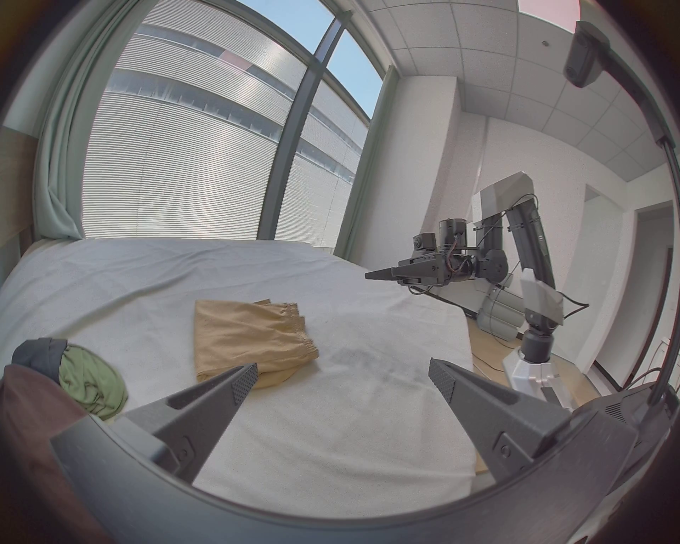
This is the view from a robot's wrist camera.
1. Please compare point (185, 326) and point (254, 135) and say which is nearer to the camera.
point (185, 326)
2. How far is point (220, 271) from me, looking through this camera? In inches, please.
24.6 inches
3. Point (198, 239) nearer to the lens than point (307, 222)? Answer yes or no.
yes
4. what depth is point (468, 299) at
In inches, please.
87.8 inches
5. Measure the straight-line distance from point (220, 271) to point (254, 135). In inches, please.
43.1 inches
6. distance from point (198, 239) to point (307, 222)? In inches, please.
40.2 inches
